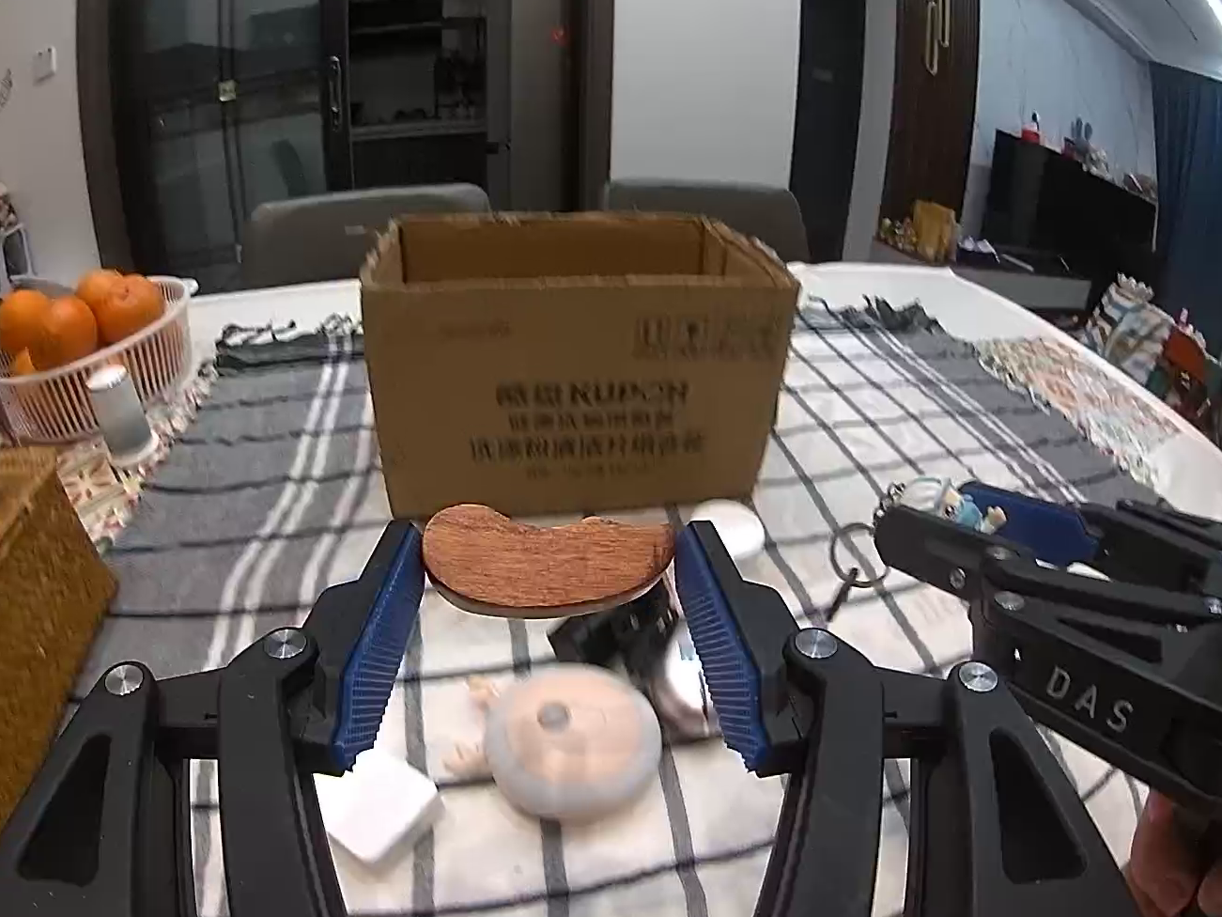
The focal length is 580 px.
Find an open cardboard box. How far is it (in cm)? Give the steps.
Pixel: (580, 388)
Endpoints: (367, 369), (787, 359)
Size in the image = √((787 − 367)² + (369 − 359)²) = 420 px
True size ≈ 22.5 cm
Distance = focal length × true size ÷ size in the image = 580 × 22.5 ÷ 420 = 31.1 cm
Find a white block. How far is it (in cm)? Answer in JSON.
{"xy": [382, 808], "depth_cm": 16.5}
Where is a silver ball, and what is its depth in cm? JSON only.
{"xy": [672, 678], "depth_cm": 21.9}
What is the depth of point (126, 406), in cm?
36.2
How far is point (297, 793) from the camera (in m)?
0.049
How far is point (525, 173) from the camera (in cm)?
172.3
